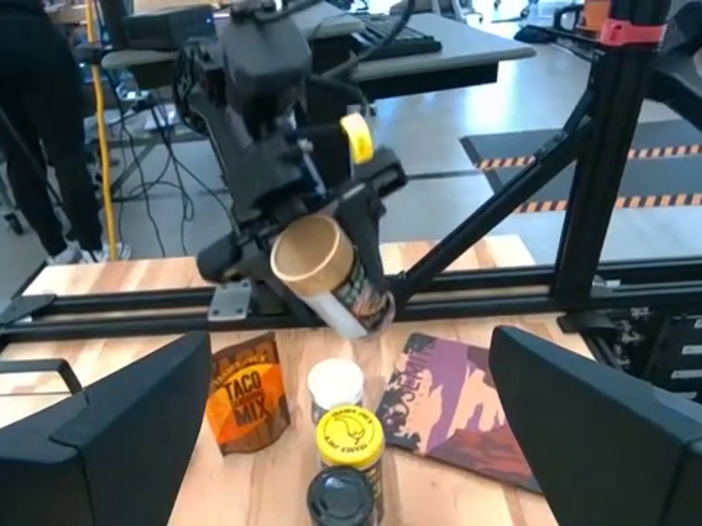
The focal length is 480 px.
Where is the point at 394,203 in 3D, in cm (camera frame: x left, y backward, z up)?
(-20.8, -237.6, 29.2)

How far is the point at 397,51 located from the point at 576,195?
0.527m

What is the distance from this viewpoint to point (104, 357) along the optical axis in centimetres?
56.8

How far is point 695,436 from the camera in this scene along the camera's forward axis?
63 mm

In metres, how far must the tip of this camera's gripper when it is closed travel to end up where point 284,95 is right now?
0.288

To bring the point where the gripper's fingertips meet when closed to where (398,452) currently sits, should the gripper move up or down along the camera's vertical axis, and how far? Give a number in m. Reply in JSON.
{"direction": "down", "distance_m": 0.158}

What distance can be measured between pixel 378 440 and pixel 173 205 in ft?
7.912

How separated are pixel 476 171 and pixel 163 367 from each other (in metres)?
2.691

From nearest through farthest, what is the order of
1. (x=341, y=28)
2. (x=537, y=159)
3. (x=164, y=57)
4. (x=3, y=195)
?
(x=537, y=159)
(x=164, y=57)
(x=341, y=28)
(x=3, y=195)

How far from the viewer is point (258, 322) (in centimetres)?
59.1

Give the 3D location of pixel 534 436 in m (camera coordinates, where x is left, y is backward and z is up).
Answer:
(-0.035, -0.094, -0.034)

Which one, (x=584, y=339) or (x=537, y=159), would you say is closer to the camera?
(x=537, y=159)

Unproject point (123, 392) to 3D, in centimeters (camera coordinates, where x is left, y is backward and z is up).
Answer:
(3.5, -7.0, -2.0)

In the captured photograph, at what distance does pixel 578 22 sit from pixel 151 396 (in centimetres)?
545.4

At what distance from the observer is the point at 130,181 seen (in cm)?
278.1

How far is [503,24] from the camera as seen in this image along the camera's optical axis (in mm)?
4724

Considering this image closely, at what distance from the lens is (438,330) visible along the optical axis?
57.7cm

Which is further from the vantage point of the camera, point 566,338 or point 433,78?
point 433,78

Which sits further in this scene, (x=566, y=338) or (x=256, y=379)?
(x=566, y=338)

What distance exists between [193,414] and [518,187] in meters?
0.480

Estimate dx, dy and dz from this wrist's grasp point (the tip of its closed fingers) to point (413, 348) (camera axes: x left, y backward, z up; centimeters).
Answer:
(-6.8, -43.6, -7.8)

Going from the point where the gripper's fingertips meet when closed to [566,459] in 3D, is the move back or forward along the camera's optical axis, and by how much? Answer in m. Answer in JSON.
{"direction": "back", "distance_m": 0.026}

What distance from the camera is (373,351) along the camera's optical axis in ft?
1.823

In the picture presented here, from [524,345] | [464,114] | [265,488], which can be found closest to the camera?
[524,345]

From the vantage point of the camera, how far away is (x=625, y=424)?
7.1 cm

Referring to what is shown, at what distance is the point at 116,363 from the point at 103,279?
203 millimetres

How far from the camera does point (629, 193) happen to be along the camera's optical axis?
2.198 meters
